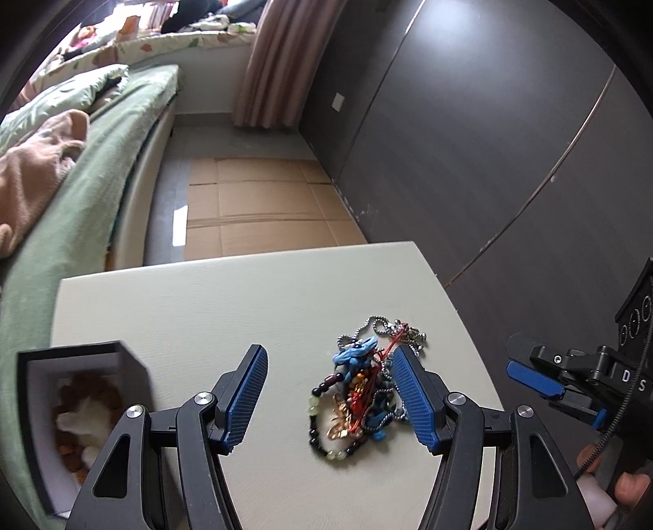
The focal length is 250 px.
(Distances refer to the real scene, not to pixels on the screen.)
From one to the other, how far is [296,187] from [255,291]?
96.7 centimetres

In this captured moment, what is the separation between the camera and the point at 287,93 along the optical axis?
116.4 centimetres

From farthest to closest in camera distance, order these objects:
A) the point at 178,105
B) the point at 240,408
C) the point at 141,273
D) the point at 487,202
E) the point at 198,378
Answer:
the point at 178,105, the point at 487,202, the point at 141,273, the point at 198,378, the point at 240,408

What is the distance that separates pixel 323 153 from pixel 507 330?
3.874 ft

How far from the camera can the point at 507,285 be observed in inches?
19.85

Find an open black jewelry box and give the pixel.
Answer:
[81, 407]

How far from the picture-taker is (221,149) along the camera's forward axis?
110.2 centimetres

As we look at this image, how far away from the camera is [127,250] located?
40.7cm

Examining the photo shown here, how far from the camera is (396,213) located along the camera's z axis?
0.83 meters

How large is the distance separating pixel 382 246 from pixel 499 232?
416 mm

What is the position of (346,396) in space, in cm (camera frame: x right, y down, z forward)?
(1.4, 8.7, 18.0)

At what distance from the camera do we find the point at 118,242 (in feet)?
1.20

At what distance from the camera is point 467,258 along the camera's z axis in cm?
60.5

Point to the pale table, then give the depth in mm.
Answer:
[204,310], 192 mm

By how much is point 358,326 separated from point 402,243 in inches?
5.79

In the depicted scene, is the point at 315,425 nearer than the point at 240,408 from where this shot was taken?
No

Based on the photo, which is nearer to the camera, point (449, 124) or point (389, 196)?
point (449, 124)

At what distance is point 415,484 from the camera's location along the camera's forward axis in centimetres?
15.5

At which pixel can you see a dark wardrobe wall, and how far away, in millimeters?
[489,142], 468 millimeters

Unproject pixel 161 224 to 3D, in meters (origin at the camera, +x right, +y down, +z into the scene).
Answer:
(-0.598, -0.213, 0.739)
